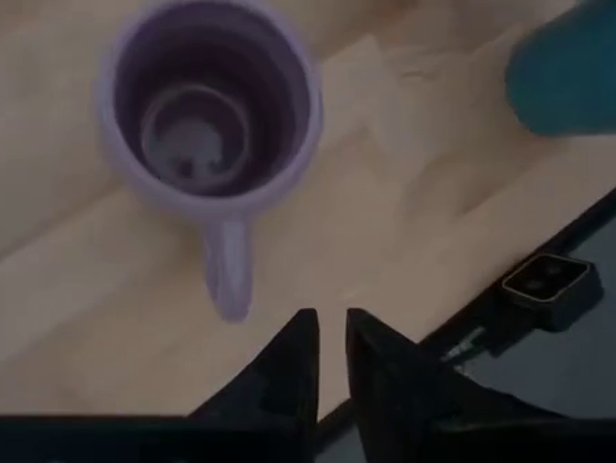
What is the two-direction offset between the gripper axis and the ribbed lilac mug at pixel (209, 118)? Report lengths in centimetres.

6.1 centimetres left, then 4.1 centimetres up

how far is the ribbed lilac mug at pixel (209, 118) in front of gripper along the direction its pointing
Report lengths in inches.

6.8 inches

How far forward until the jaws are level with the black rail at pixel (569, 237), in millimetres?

234 millimetres

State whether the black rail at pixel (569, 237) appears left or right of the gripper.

right

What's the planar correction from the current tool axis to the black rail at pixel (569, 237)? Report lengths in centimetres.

20.3 centimetres right, then 5.1 centimetres down

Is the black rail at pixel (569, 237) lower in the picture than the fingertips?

no

